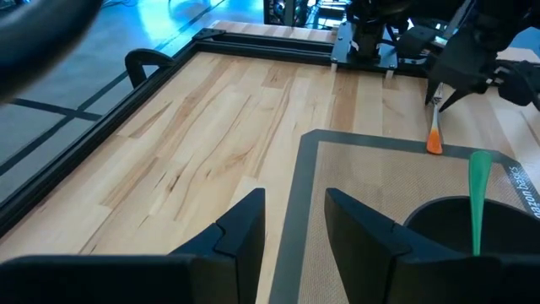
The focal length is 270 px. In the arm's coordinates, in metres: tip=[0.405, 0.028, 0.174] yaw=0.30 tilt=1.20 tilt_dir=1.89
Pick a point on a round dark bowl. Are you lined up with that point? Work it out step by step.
Round dark bowl: at (440, 219)
Going straight down, the gripper lands: below the picture
Offset right in the picture ≈ 0.130 m
Offset up in the picture ≈ 0.072 m
Picture right, in the arm's axes = (cos(yaw), sin(yaw)) = (cos(0.30), sin(0.30)) = (0.955, 0.296)
Picture up, in the arm's axes = (-sin(yaw), cos(yaw)) = (-0.296, 0.955)
Move = offset right × picture right + offset up × picture up = 0.130 × (0.955, 0.296) + 0.072 × (-0.296, 0.955) = (0.103, 0.107) m
Goal = tip + move = (0.405, 0.028) + (0.103, 0.107) = (0.508, 0.135) m
Length of the move = √(0.103² + 0.107²) = 0.149 m
Lined up (within 0.02 m)? 0.149 ≥ 0.02, so no
